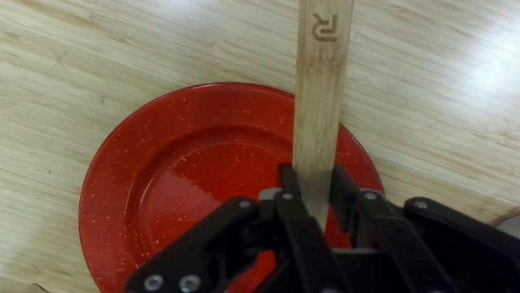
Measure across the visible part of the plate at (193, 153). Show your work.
Physical span ≈ 21.0 cm
Opposite edges: (79, 234), (288, 93)
Span in pixels = √((288 - 79)² + (234 - 93)²) = 252 px
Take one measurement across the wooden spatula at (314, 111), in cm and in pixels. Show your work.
Physical span ≈ 2.2 cm
Opposite edges: (295, 109), (338, 114)
Span in pixels = √((338 - 295)² + (114 - 109)²) = 43 px
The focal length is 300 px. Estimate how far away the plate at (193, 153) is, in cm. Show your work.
Depth = focal length · physical span / span in pixels = 300 · 21.0 / 252 = 25.0 cm
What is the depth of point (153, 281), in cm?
8.1
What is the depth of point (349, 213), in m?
0.14
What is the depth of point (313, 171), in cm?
16.6
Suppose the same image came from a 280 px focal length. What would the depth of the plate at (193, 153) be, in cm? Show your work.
Depth = focal length · physical span / span in pixels = 280 · 21.0 / 252 = 23.3 cm
